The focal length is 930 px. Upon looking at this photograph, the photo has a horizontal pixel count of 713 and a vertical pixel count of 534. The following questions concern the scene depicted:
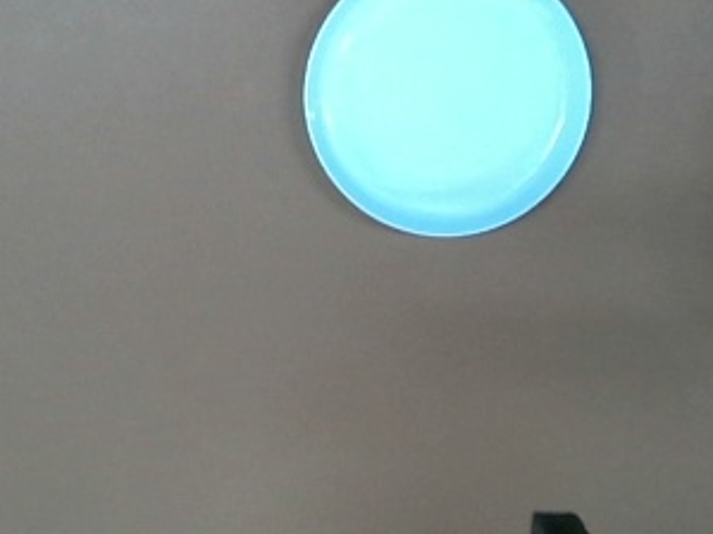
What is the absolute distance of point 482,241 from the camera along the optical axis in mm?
638

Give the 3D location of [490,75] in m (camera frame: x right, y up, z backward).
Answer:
(0.088, 0.127, -0.608)

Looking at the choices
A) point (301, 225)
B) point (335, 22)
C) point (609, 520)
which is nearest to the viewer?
point (335, 22)

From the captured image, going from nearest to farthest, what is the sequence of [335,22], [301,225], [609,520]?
[335,22] < [301,225] < [609,520]

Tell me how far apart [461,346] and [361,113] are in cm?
17.7

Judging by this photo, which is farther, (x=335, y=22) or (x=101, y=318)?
(x=101, y=318)

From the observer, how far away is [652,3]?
604 millimetres

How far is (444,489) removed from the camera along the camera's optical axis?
676mm

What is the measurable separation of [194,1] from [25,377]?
295 mm

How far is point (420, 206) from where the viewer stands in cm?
62.6

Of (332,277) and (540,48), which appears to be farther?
(332,277)

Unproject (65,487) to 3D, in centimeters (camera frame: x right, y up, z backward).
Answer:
(-21.4, -16.2, -67.9)

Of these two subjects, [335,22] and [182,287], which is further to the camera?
[182,287]

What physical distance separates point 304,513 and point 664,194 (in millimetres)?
339

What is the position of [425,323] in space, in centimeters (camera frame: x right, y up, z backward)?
(4.8, -3.8, -65.0)

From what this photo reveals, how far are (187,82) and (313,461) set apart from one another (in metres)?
0.283

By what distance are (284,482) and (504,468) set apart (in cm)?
15.7

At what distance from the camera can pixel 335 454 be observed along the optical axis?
0.671m

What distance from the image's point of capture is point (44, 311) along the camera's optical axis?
2.140 ft

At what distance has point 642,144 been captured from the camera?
0.623 metres

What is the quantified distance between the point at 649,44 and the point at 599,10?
4.0 cm

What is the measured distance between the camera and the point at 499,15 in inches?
23.54

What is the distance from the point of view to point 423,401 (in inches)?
26.08
